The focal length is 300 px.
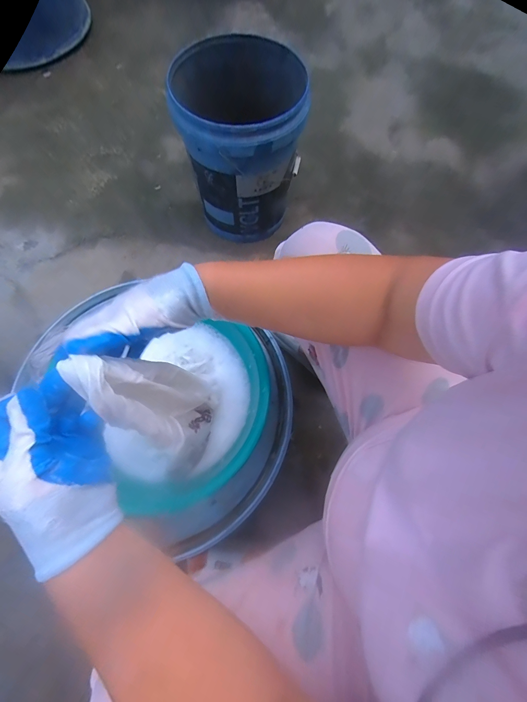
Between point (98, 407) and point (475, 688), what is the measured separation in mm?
319

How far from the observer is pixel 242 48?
2.221 ft

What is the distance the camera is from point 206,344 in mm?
586

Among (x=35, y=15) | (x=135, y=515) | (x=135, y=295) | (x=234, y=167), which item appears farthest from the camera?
(x=35, y=15)

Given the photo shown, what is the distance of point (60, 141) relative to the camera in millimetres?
1103

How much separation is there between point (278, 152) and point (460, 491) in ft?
2.36

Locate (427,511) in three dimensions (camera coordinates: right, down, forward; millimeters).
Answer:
(136, 133, 252)

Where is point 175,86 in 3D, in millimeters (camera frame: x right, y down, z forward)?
(-193, -580, 665)

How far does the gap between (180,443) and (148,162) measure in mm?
1136

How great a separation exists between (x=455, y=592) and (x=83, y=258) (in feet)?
3.65

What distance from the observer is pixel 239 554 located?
66.6 centimetres

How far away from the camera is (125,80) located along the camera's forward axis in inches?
46.57

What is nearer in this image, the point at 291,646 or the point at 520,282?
the point at 520,282

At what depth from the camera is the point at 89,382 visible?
0.859ft

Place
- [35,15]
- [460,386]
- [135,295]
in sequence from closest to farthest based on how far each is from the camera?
1. [460,386]
2. [135,295]
3. [35,15]

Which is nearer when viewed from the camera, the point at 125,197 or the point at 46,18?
the point at 125,197

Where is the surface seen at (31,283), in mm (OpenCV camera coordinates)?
(-700, -204, 914)

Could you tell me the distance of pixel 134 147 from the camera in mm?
1145

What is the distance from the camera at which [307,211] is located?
100.0 centimetres

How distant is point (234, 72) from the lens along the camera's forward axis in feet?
2.35

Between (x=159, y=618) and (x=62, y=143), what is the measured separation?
56.91 inches

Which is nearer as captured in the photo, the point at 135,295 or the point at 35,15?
the point at 135,295

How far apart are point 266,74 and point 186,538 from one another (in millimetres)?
991
